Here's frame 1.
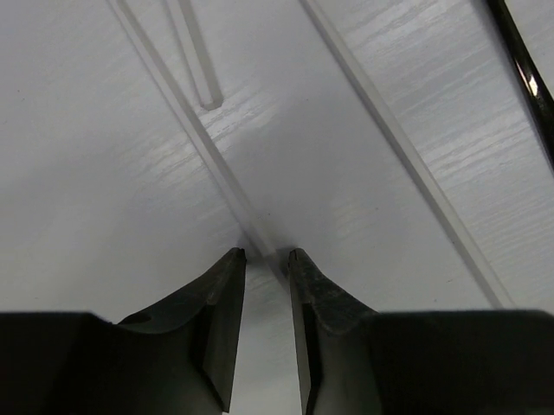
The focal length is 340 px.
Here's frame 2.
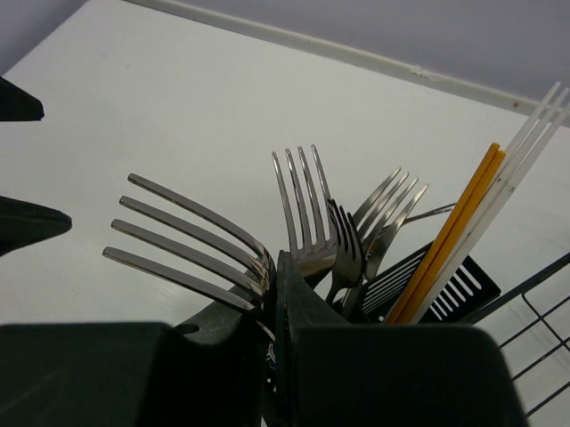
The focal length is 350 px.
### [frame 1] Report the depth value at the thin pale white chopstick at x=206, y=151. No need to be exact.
Around 5 in

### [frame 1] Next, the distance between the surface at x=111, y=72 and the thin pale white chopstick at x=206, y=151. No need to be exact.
Around 2 in

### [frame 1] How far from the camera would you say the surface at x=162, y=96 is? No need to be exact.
Around 5 in

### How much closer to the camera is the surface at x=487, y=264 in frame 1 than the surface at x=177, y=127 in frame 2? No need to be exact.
14 in

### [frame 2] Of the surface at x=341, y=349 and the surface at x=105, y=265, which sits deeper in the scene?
The surface at x=105, y=265

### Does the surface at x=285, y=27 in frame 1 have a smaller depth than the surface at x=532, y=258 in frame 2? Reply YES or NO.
YES

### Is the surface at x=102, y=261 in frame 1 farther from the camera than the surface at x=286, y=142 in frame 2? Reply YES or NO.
NO

